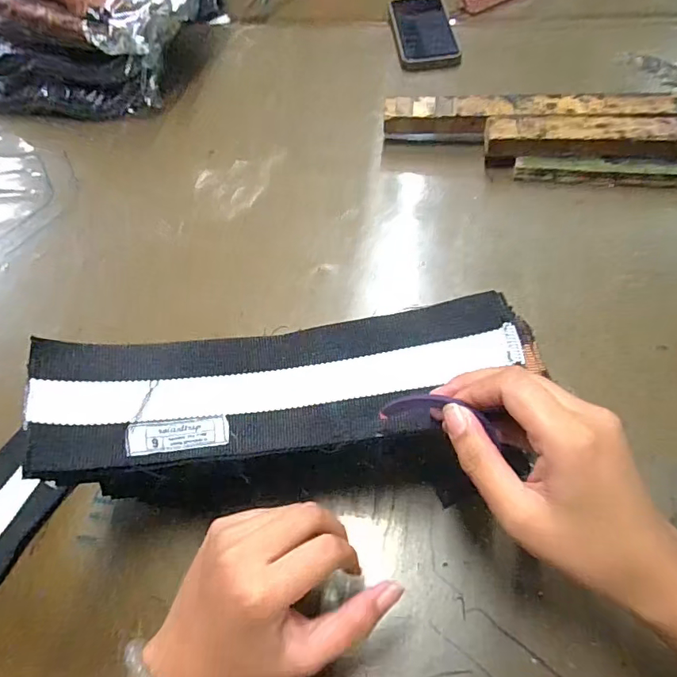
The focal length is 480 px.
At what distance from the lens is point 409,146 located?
59.4 cm

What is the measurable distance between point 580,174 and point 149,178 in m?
0.660

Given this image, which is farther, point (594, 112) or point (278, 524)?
point (594, 112)

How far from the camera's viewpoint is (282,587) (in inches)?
8.76

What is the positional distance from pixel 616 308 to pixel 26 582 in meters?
0.553

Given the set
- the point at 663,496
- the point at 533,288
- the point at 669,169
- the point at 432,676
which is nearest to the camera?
the point at 432,676

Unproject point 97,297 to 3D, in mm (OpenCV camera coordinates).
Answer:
(-250, -42, 509)

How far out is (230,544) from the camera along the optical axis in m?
0.238

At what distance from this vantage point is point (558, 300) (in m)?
0.463

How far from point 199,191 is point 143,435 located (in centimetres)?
57.4

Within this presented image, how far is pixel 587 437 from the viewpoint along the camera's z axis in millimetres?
208

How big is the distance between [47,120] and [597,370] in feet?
2.604

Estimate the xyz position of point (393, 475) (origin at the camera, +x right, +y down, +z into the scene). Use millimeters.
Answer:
(44, 110, 382)

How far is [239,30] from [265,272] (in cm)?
51.5

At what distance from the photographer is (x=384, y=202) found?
1.788ft

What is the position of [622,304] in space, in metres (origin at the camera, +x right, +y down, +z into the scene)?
(0.270, -0.032, 0.459)

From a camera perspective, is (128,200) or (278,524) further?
(128,200)

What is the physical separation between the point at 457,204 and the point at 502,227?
56 mm

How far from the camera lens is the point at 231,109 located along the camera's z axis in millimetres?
848

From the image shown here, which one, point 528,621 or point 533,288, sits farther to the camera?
point 533,288

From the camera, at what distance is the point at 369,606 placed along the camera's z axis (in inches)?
9.11

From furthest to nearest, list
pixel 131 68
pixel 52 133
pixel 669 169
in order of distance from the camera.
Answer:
pixel 52 133, pixel 131 68, pixel 669 169

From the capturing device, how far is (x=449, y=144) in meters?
0.591
